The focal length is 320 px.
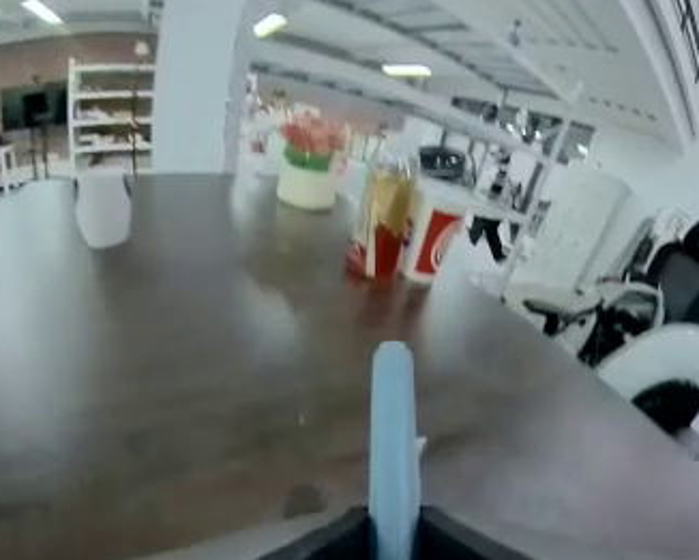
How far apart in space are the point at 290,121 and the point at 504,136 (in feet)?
4.905

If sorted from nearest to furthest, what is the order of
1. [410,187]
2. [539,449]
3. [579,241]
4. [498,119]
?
[539,449] < [410,187] < [498,119] < [579,241]

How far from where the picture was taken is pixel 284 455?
183 mm

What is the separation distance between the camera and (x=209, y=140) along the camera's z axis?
0.948m

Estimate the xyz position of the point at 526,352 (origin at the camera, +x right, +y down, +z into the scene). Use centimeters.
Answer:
(22.1, 8.5, 36.0)

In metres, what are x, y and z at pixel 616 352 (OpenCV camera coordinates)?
(0.549, 0.126, 0.524)

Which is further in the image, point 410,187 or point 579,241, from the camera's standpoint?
point 579,241

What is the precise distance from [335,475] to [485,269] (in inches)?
87.34

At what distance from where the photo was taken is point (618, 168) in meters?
3.862

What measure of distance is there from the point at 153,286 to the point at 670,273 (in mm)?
1322

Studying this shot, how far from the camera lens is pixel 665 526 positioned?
0.149 m

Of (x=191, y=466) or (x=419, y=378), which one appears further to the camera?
(x=419, y=378)

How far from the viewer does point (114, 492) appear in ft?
0.447

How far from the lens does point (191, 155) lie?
942mm

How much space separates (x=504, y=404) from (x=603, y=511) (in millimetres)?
131

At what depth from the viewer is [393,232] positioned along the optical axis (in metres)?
0.424

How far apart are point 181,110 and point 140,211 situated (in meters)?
0.514

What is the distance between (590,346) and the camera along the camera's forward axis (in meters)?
0.728

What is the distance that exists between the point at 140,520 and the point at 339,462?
0.122 m

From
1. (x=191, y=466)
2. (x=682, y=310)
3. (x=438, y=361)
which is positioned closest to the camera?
(x=191, y=466)

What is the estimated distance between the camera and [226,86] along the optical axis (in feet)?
2.968

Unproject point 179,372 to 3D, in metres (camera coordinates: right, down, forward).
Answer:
(-0.132, 0.065, 0.230)

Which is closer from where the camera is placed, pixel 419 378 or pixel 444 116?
pixel 419 378
